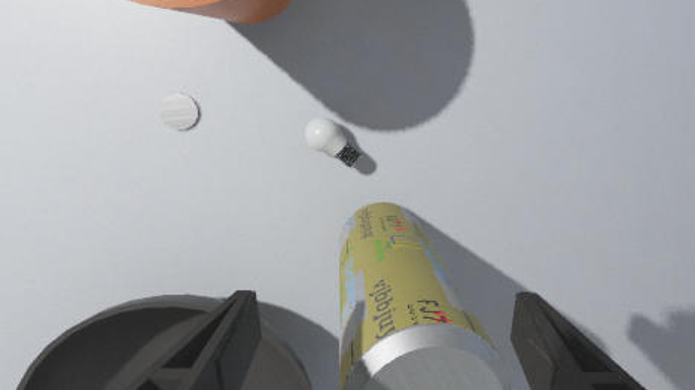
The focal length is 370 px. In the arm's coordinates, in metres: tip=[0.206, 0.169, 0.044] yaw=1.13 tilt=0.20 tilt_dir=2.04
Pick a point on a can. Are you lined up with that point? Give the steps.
Can: at (411, 341)
Spot straight below the gripper: (358, 185)
Error right in the picture ~ 0.008 m
Error up in the picture ~ -0.013 m
Picture right, in the arm's axes = (cos(yaw), sin(yaw)) = (cos(1.13), sin(1.13)) = (0.427, 0.904)
Picture up, in the arm's axes = (-sin(yaw), cos(yaw)) = (-0.904, 0.427)
Move = error right * picture right + error up * picture up = 0.008 * (0.427, 0.904) + (-0.013) * (-0.904, 0.427) = (0.015, 0.002) m
New position = tip + move = (0.206, 0.169) + (0.015, 0.002) = (0.221, 0.171) m
Distance to move = sqrt(0.015**2 + 0.002**2) = 0.015 m
Lined up (within 0.02 m)? 0.015 < 0.02, so yes
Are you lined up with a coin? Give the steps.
Coin: at (179, 110)
Spot straight below the gripper: (358, 185)
Error right in the picture ~ -0.101 m
Error up in the picture ~ 0.047 m
Picture right, in the arm's axes = (cos(yaw), sin(yaw)) = (cos(1.13), sin(1.13)) = (0.427, 0.904)
Picture up, in the arm's axes = (-sin(yaw), cos(yaw)) = (-0.904, 0.427)
Move = error right * picture right + error up * picture up = -0.101 * (0.427, 0.904) + 0.047 * (-0.904, 0.427) = (-0.086, -0.071) m
New position = tip + move = (0.206, 0.169) + (-0.086, -0.071) = (0.120, 0.098) m
Distance to move = sqrt((-0.086)**2 + (-0.071)**2) = 0.112 m
Lined up (within 0.02 m)? 0.112 >= 0.02, so no
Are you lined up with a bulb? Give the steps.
Bulb: at (331, 140)
Spot straight below the gripper: (358, 185)
Error right in the picture ~ -0.016 m
Error up in the picture ~ 0.031 m
Picture right, in the arm's axes = (cos(yaw), sin(yaw)) = (cos(1.13), sin(1.13)) = (0.427, 0.904)
Picture up, in the arm's axes = (-sin(yaw), cos(yaw)) = (-0.904, 0.427)
Move = error right * picture right + error up * picture up = -0.016 * (0.427, 0.904) + 0.031 * (-0.904, 0.427) = (-0.035, -0.001) m
New position = tip + move = (0.206, 0.169) + (-0.035, -0.001) = (0.171, 0.168) m
Distance to move = sqrt((-0.035)**2 + (-0.001)**2) = 0.035 m
Lined up (within 0.02 m)? 0.035 >= 0.02, so no
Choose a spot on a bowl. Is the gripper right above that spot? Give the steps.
Bowl: at (130, 349)
Spot straight below the gripper: (358, 185)
Error right in the picture ~ -0.141 m
Error up in the picture ~ -0.097 m
Picture right, in the arm's axes = (cos(yaw), sin(yaw)) = (cos(1.13), sin(1.13)) = (0.427, 0.904)
Picture up, in the arm's axes = (-sin(yaw), cos(yaw)) = (-0.904, 0.427)
Move = error right * picture right + error up * picture up = -0.141 * (0.427, 0.904) + (-0.097) * (-0.904, 0.427) = (0.027, -0.169) m
New position = tip + move = (0.206, 0.169) + (0.027, -0.169) = (0.233, 0.000) m
Distance to move = sqrt(0.027**2 + (-0.169)**2) = 0.171 m
Lined up (within 0.02 m)? 0.171 >= 0.02, so no
